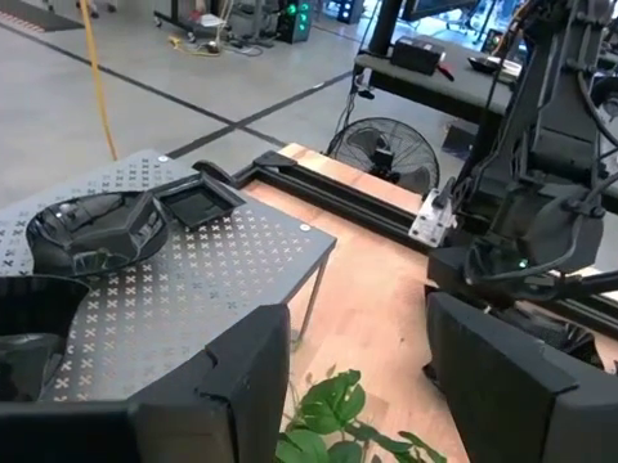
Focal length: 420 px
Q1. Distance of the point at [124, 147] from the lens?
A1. Roughly 235.2 cm.

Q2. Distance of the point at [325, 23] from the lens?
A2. Roughly 552.9 cm.

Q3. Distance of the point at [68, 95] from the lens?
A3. Roughly 271.2 cm.

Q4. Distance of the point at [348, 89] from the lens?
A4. Roughly 388.0 cm.

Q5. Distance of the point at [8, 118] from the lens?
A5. Roughly 235.3 cm.

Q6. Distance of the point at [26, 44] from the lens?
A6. Roughly 323.8 cm.

